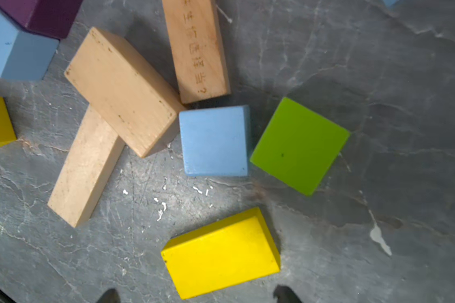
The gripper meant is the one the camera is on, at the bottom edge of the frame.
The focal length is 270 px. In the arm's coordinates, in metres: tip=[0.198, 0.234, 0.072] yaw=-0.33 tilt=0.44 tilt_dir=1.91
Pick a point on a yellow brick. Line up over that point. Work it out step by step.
Yellow brick: pixel (220, 254)
Going straight down, the gripper lands at: (226, 235)
Gap right in the picture: about -0.003 m
Gap up in the picture: about -0.010 m
Picture right, in the arm's axes = (cos(yaw), sin(yaw)) = (cos(-0.33), sin(-0.33)) = (0.946, -0.324)
Picture up, in the arm's axes = (-sin(yaw), cos(yaw)) = (0.324, 0.946)
Move = gap right * picture right + gap up * picture up = -0.003 * (0.946, -0.324) + (-0.010) * (0.324, 0.946) = (-0.006, -0.008) m
Goal = tip + move = (0.198, 0.234) + (-0.006, -0.008) = (0.192, 0.226) m
Distance to move = sqrt((-0.006)^2 + (-0.008)^2) = 0.010 m
Already lined up (within 0.02 m)? 0.010 < 0.02, so yes
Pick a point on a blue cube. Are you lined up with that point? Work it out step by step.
Blue cube: pixel (214, 140)
Going straight down, the gripper lands at: (226, 235)
Gap right in the picture: about -0.003 m
Gap up in the picture: about 0.049 m
Picture right, in the arm's axes = (cos(yaw), sin(yaw)) = (cos(-0.33), sin(-0.33)) = (0.946, -0.324)
Picture up, in the arm's axes = (-sin(yaw), cos(yaw)) = (0.324, 0.946)
Move = gap right * picture right + gap up * picture up = -0.003 * (0.946, -0.324) + 0.049 * (0.324, 0.946) = (0.013, 0.047) m
Goal = tip + move = (0.198, 0.234) + (0.013, 0.047) = (0.211, 0.281) m
Distance to move = sqrt(0.013^2 + 0.047^2) = 0.049 m
Lined up (within 0.02 m)? 0.049 >= 0.02, so no
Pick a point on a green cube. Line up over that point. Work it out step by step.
Green cube: pixel (298, 146)
Going straight down, the gripper lands at: (226, 235)
Gap right in the picture: about 0.032 m
Gap up in the picture: about 0.048 m
Picture right, in the arm's axes = (cos(yaw), sin(yaw)) = (cos(-0.33), sin(-0.33)) = (0.946, -0.324)
Picture up, in the arm's axes = (-sin(yaw), cos(yaw)) = (0.324, 0.946)
Move = gap right * picture right + gap up * picture up = 0.032 * (0.946, -0.324) + 0.048 * (0.324, 0.946) = (0.046, 0.035) m
Goal = tip + move = (0.198, 0.234) + (0.046, 0.035) = (0.244, 0.269) m
Distance to move = sqrt(0.046^2 + 0.035^2) = 0.058 m
Already lined up (within 0.02 m)? 0.058 >= 0.02, so no
